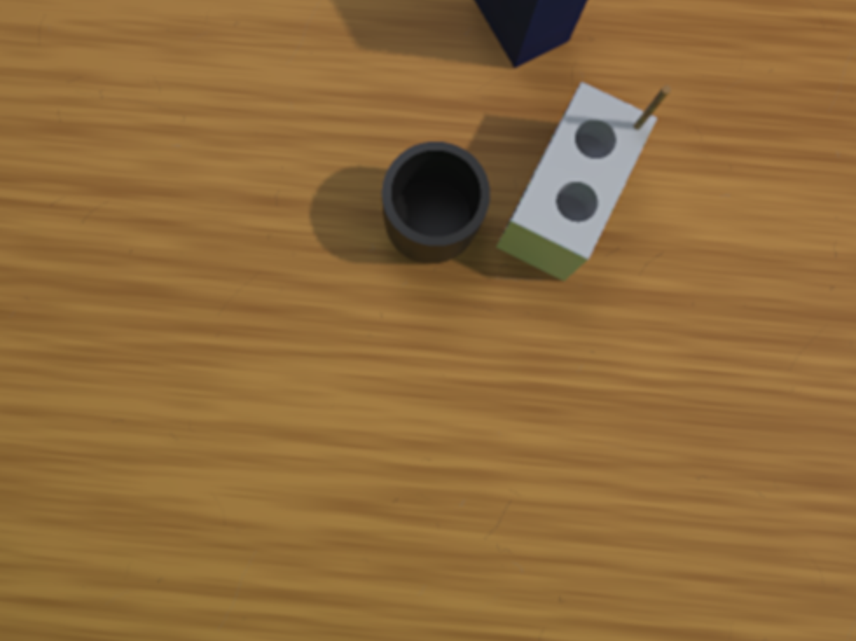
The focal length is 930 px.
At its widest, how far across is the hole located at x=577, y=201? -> 21mm
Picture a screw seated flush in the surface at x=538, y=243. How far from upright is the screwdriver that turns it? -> 89 deg
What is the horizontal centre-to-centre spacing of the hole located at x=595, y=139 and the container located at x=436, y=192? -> 85mm
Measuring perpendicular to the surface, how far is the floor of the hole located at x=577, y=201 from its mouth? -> 28mm
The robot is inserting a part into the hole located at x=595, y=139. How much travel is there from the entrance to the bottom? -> 24mm
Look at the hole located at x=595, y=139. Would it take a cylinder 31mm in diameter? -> no
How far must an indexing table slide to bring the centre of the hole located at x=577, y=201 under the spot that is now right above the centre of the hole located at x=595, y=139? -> 35mm
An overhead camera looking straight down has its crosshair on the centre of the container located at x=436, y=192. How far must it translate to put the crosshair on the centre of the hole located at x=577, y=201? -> 71mm
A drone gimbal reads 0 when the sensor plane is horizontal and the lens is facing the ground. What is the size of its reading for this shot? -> 8 deg
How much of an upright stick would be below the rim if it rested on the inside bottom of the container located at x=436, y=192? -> 52mm
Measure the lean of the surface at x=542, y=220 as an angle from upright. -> 90 deg
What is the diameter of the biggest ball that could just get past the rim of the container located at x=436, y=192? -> 46mm
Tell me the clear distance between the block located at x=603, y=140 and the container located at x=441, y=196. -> 13mm
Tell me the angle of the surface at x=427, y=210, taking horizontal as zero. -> 0 deg
